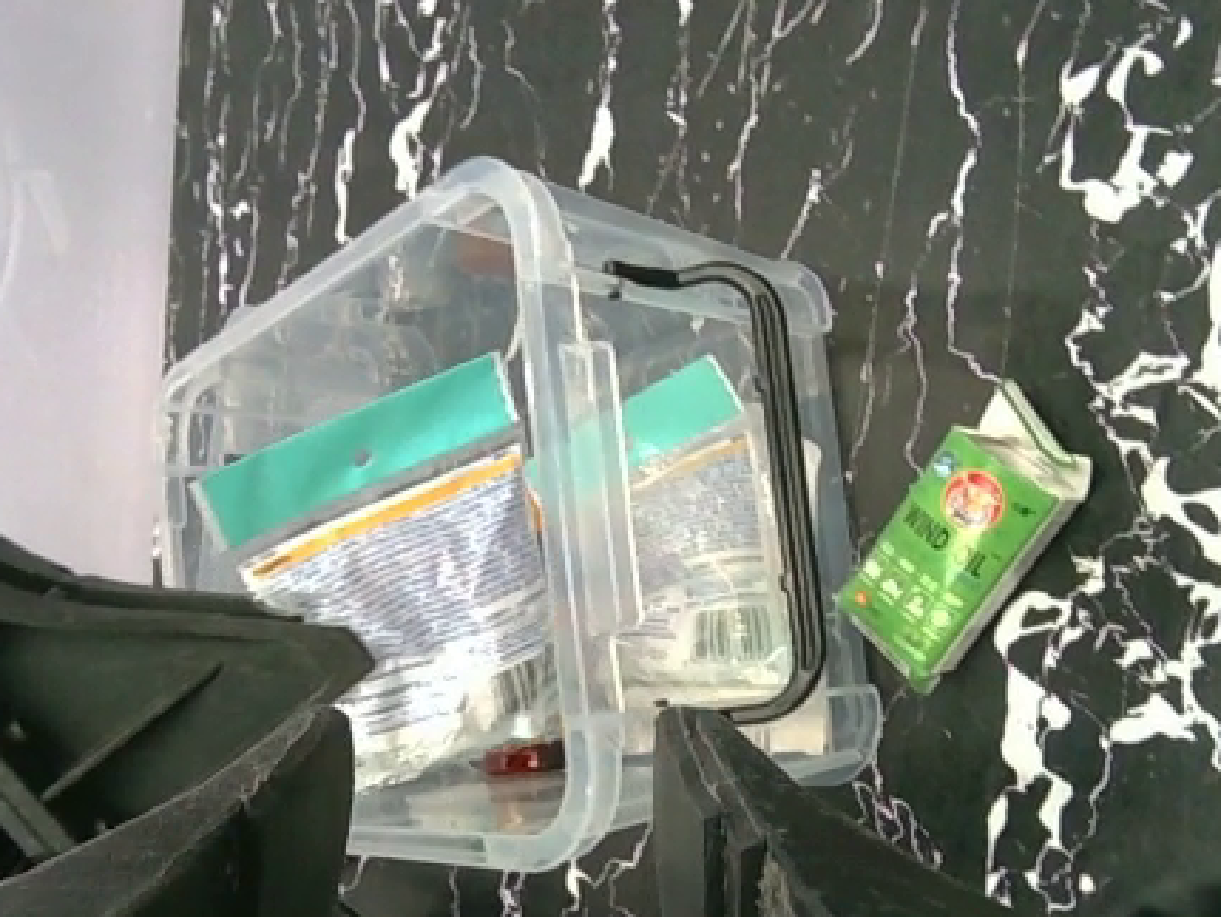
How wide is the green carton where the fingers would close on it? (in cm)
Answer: 3.4 cm
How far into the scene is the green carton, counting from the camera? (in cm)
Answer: 27.1 cm
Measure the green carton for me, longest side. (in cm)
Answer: 6.8 cm
